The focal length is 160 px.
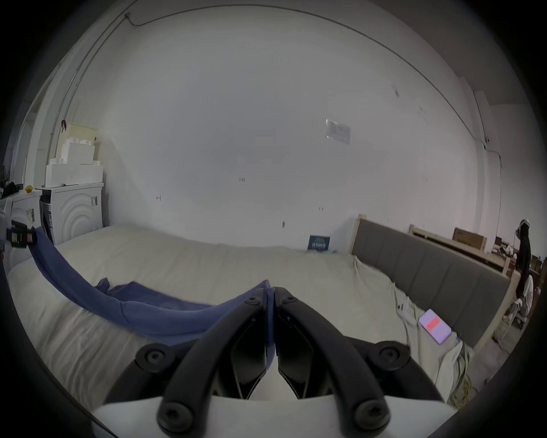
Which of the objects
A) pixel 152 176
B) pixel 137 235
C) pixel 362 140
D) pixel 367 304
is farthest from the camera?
pixel 362 140

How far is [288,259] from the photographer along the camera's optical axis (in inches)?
37.63

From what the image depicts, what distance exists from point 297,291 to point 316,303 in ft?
0.331

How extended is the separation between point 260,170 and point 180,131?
67.3cm

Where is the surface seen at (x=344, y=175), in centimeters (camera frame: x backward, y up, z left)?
(-116.2, 34.5, -54.8)

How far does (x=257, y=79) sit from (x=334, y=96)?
635 mm

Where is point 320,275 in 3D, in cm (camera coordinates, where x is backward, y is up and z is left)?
(-78.7, -28.9, -24.1)

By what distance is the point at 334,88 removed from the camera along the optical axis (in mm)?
1017

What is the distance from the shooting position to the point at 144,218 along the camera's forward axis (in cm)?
102.5

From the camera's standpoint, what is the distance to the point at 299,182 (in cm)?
113.2

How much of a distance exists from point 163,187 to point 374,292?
1.475 meters

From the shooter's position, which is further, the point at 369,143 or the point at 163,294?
the point at 369,143

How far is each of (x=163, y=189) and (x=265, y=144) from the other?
0.819 m

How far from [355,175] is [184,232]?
54.98 inches

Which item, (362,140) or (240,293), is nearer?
(240,293)

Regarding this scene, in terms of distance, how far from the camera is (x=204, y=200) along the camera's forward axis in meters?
1.070

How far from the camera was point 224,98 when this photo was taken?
0.945 meters

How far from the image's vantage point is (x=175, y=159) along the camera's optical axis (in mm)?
985

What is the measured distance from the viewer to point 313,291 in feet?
2.099

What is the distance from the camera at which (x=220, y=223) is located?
1.112m

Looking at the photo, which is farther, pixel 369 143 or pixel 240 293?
pixel 369 143

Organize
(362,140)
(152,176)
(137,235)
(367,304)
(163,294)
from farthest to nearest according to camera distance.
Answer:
(362,140) → (152,176) → (137,235) → (367,304) → (163,294)

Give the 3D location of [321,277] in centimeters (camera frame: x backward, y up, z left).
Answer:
(-77.0, -29.4, -24.1)
